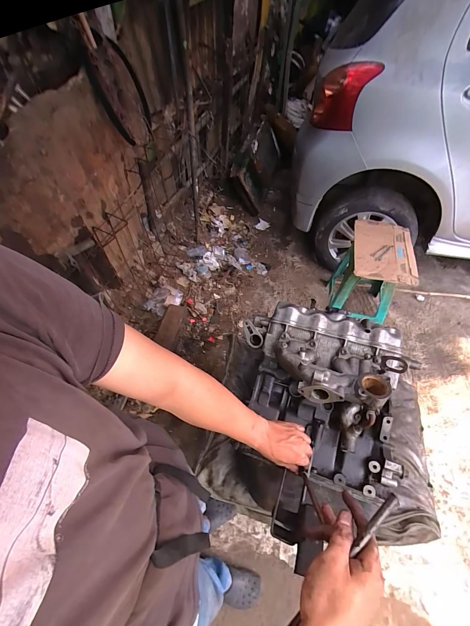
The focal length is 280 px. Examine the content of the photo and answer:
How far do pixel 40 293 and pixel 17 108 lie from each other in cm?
84.0

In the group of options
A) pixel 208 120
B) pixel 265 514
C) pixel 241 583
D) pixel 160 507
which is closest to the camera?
pixel 160 507

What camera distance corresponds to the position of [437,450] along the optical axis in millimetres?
1263

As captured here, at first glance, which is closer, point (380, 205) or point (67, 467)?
point (67, 467)

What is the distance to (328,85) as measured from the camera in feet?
4.253

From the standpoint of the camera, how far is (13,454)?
19.8cm

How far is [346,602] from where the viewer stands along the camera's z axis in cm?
27.3

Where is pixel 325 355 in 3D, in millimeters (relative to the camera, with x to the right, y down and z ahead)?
(221, 104, 680)

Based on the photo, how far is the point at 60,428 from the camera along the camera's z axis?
23.8 centimetres

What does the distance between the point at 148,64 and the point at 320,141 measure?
0.856 metres

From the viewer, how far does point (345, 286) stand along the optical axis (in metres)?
1.495

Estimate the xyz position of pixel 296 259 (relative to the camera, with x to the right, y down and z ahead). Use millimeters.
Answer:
(431, -373, 1954)

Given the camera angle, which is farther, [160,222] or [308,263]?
[308,263]

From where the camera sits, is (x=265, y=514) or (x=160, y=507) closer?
(x=160, y=507)

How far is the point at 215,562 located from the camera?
97.7cm

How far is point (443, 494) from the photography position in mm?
1165

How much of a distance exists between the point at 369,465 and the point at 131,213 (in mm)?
1264

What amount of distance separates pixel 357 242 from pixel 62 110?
4.359 ft

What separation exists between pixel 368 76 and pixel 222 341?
1407 millimetres

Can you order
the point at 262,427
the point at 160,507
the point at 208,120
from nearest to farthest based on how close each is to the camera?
1. the point at 160,507
2. the point at 262,427
3. the point at 208,120

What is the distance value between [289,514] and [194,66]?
1.879 m

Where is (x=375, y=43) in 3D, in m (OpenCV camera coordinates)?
(0.573, -1.102, 1.137)

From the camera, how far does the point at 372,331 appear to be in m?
0.663
